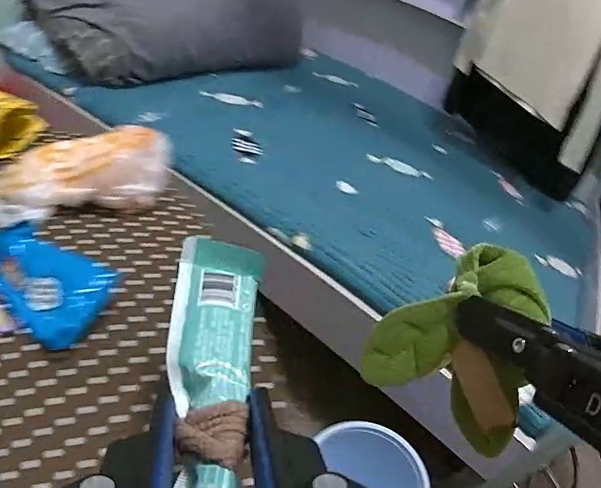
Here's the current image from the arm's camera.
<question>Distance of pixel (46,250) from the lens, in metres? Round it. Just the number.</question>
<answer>0.21</answer>
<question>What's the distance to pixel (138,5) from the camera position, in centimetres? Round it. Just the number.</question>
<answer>106</answer>
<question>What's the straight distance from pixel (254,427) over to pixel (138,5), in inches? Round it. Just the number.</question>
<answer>51</answer>
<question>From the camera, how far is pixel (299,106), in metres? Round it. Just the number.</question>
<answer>1.27</answer>
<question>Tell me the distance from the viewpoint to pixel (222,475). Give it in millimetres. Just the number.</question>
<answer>98</answer>
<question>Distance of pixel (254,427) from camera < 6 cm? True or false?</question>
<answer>False.</answer>
